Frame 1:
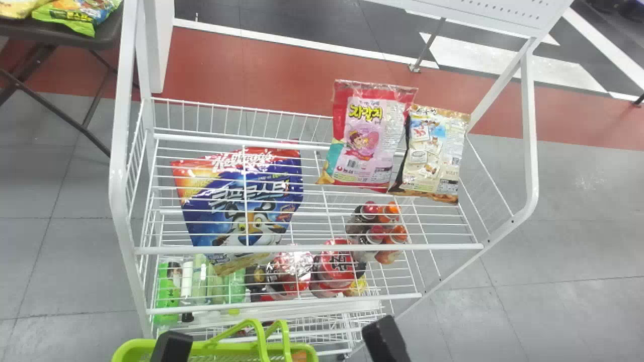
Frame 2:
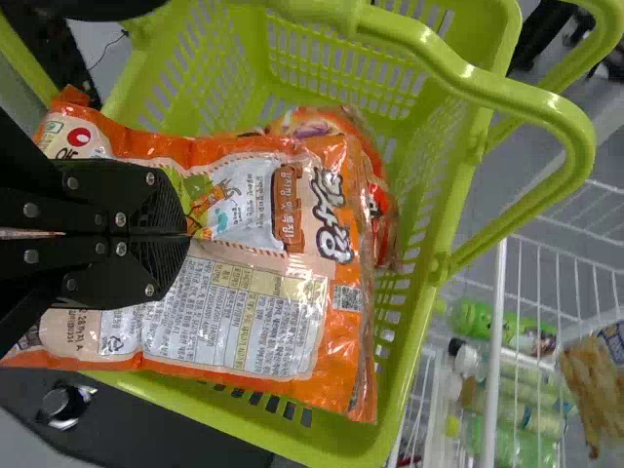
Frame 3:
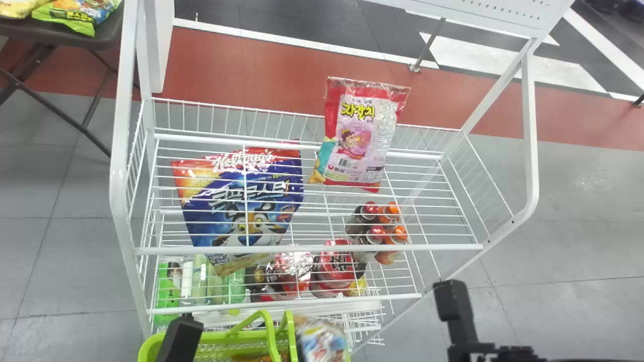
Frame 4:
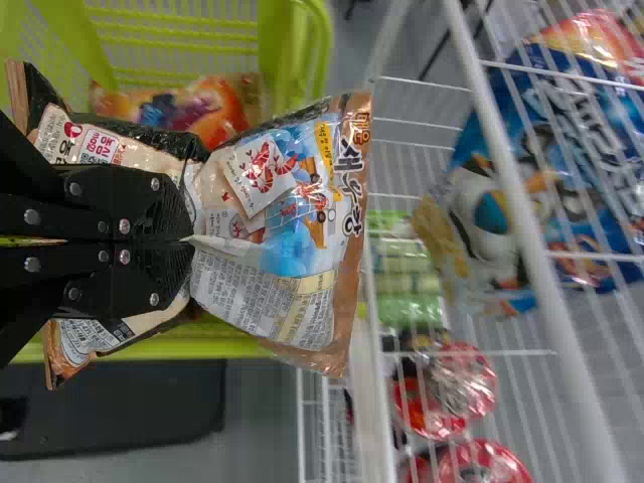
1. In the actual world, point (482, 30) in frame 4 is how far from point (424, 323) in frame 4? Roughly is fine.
197cm
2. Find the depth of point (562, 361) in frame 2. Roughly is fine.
41cm
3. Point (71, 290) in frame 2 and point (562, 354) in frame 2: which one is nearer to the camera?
point (71, 290) in frame 2
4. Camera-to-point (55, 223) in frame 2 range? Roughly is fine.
10cm
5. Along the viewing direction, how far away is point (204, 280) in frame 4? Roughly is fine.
19cm
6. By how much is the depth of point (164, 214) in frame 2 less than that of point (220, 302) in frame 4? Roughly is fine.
4cm
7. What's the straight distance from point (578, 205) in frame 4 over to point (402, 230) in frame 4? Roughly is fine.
44cm
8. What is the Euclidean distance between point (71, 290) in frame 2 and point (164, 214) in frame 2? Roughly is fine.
5cm
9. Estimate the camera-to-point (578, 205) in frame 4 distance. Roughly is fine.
37cm
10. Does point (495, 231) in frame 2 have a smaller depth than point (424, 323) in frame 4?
yes
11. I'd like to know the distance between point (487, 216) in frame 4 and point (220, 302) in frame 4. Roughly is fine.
35cm
